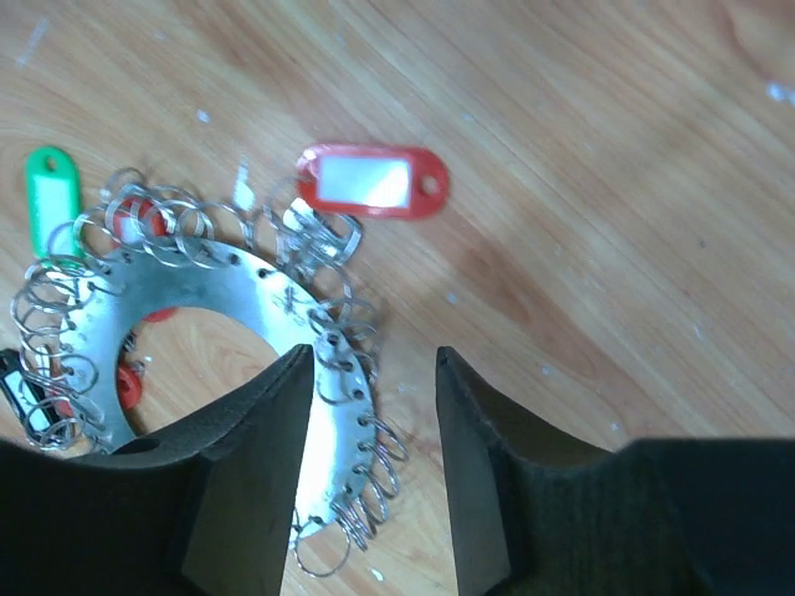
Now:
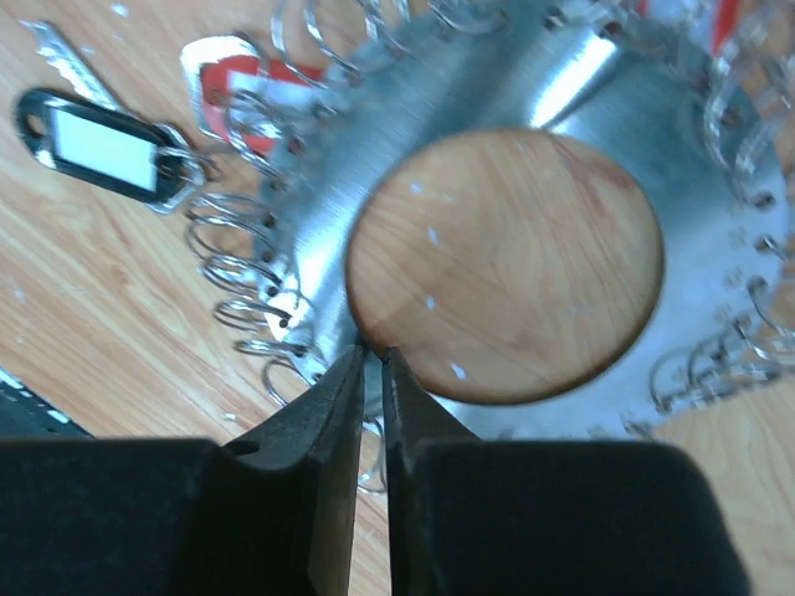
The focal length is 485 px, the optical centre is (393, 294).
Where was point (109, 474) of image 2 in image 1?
on the gripper
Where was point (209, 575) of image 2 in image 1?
on the gripper
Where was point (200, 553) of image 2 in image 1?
on the gripper
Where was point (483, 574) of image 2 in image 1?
on the gripper
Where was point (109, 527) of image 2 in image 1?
on the gripper
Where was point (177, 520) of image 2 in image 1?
on the gripper
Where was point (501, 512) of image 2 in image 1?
on the gripper
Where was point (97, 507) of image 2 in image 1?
on the gripper
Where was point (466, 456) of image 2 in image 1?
on the gripper
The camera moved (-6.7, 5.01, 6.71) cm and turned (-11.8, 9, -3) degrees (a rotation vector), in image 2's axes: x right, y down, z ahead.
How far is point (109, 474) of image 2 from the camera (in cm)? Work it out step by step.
In image 1: it moves with the camera, so can't triangulate
Depth by eye ≈ 3.2 cm
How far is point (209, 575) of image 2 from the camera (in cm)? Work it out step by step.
In image 1: it moves with the camera, so can't triangulate
Depth by eye ≈ 3.9 cm
